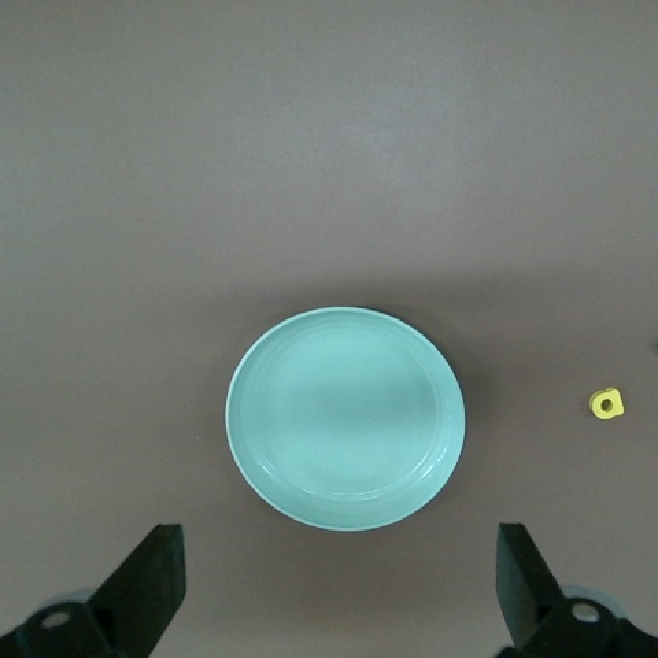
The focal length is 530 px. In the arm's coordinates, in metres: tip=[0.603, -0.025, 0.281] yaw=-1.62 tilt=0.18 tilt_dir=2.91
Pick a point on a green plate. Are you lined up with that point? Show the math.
Green plate: pixel (346, 414)
Spot straight below the gripper: (373, 324)
Gap right in the image ≈ -0.026 m
Gap up in the image ≈ -0.081 m
Image right, in the arm's axes = (cos(yaw), sin(yaw)) = (cos(-1.62), sin(-1.62)) = (-0.049, -0.999)
Image up, in the arm's axes = (-sin(yaw), cos(yaw)) = (0.999, -0.049)
Move = gap right × image right + gap up × image up = -0.026 × (-0.049, -0.999) + (-0.081) × (0.999, -0.049) = (-0.080, 0.030) m
Goal = tip + move = (0.603, -0.025) + (-0.080, 0.030) = (0.523, 0.005) m
Length of the move = √((-0.080)² + 0.030²) = 0.085 m
Lined up (within 0.02 m)? 0.085 ≥ 0.02, so no
